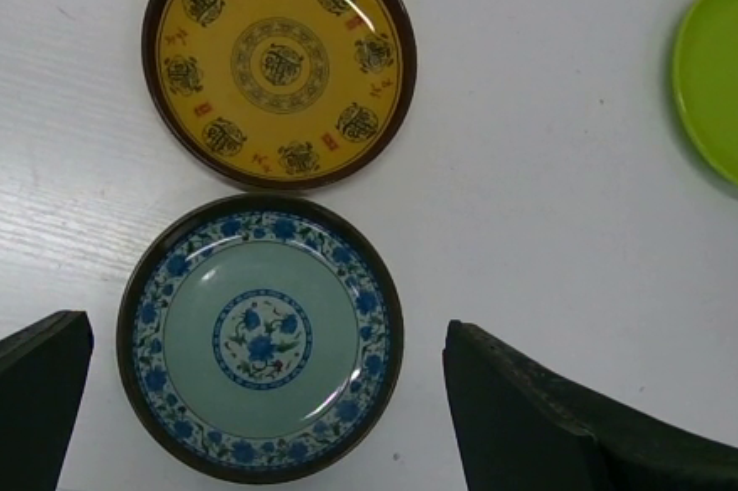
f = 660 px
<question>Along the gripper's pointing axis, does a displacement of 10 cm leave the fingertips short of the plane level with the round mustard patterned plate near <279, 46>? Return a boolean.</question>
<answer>True</answer>
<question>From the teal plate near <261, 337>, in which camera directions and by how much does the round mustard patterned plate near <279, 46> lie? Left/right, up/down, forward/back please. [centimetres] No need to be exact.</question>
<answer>Right 1 cm / up 16 cm / forward 1 cm</answer>
